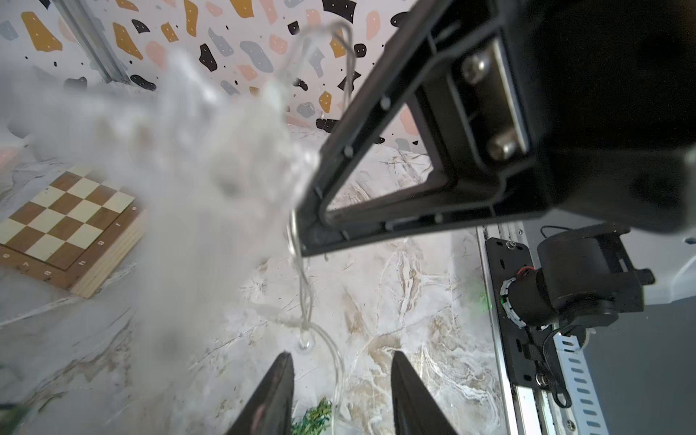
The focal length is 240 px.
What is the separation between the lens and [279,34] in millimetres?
403

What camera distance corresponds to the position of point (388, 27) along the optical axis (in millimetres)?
378

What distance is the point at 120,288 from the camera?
292mm

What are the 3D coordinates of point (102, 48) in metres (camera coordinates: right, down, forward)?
(-0.440, -0.304, 0.445)

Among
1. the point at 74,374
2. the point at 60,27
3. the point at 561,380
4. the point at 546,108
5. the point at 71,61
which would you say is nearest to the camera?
the point at 546,108

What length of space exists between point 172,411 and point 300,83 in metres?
0.49

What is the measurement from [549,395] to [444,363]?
0.456 ft

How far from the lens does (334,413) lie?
26.3cm

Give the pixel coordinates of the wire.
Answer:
(305, 294)

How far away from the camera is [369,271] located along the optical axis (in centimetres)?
35.3

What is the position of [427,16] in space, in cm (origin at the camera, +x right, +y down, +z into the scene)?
(1.9, -4.4, 5.5)

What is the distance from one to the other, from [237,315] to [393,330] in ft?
0.65

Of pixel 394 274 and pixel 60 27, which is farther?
pixel 60 27

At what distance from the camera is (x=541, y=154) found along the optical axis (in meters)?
0.06

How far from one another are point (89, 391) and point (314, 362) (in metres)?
0.23

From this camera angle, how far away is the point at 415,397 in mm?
68

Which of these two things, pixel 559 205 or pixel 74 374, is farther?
pixel 74 374

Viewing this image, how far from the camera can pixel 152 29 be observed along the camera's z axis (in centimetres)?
41.8
